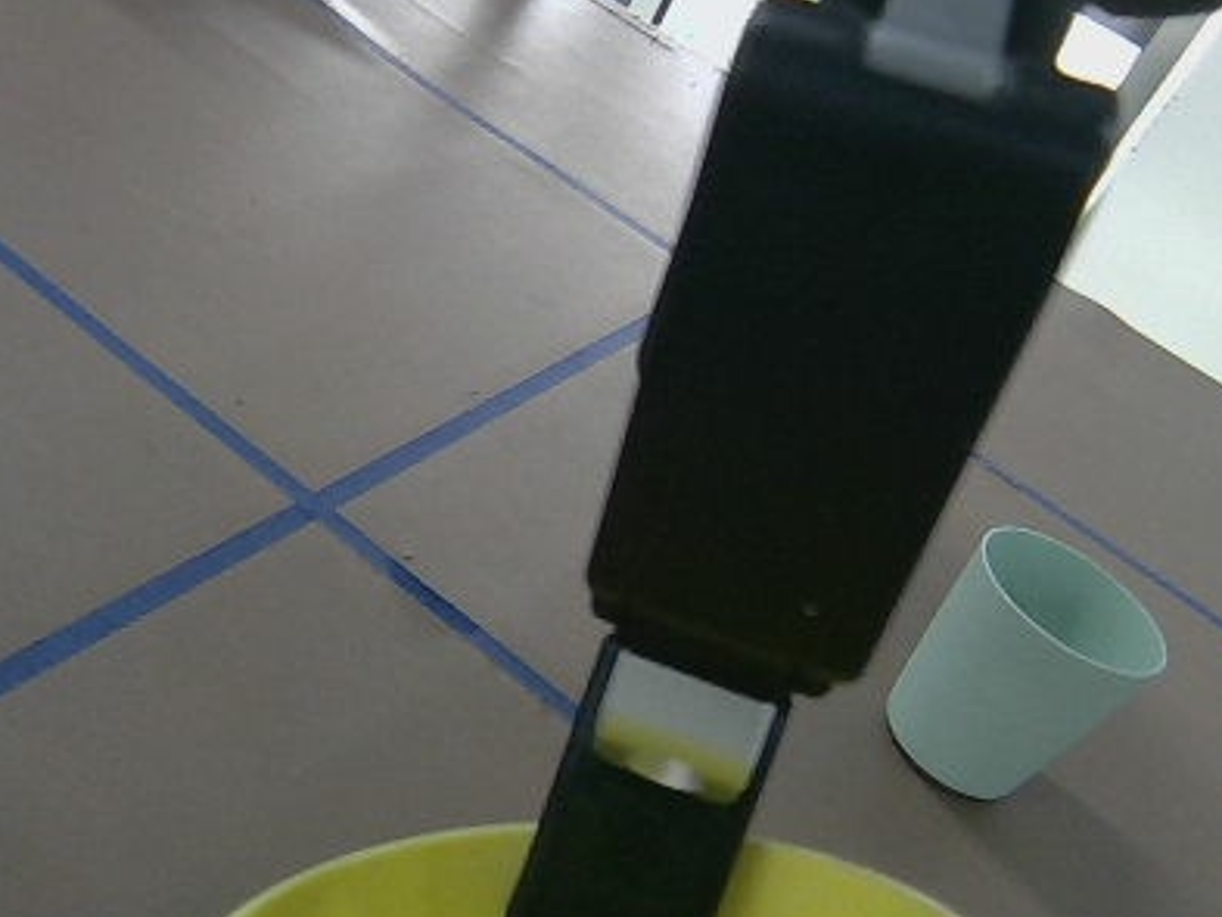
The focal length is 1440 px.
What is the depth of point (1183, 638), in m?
0.74
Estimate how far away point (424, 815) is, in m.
0.44
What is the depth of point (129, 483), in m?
0.50
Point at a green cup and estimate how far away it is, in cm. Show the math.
Pixel: (1040, 648)
Edges: (915, 763), (1104, 574)
Span in pixels = √((1104 − 915)² + (763 − 574)²) = 267 px
Physical span ≈ 10.2 cm
Distance from the camera = focal length × physical span / span in pixels = 1440 × 10.2 / 267 = 55.0 cm
